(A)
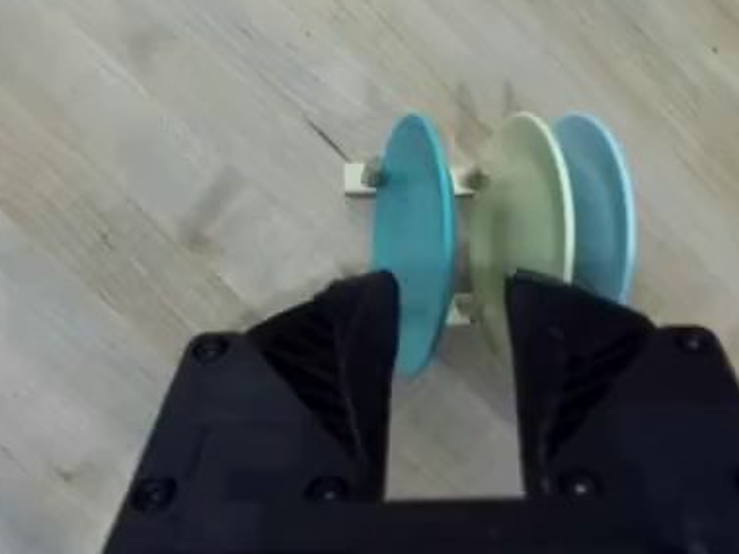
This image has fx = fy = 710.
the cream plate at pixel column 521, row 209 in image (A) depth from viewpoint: 0.31 metres
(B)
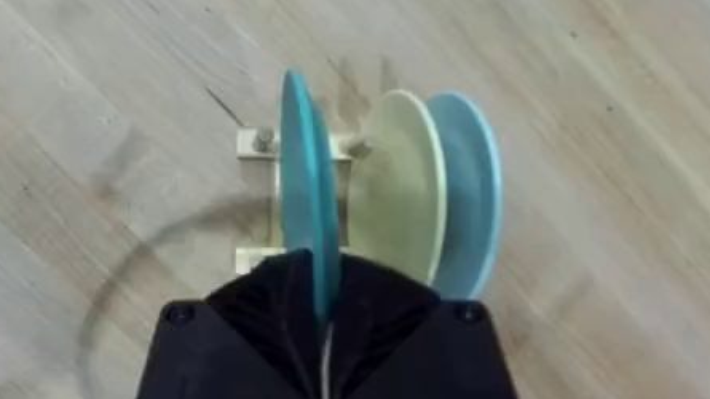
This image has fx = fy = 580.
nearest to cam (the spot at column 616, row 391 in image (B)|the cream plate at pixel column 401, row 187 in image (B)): the cream plate at pixel column 401, row 187 in image (B)
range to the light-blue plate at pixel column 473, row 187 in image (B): 0.26 metres
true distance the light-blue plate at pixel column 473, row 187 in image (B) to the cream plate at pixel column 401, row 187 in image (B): 0.04 metres
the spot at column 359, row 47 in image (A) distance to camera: 0.38 metres
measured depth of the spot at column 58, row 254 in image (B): 0.32 metres
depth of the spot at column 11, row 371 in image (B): 0.32 metres
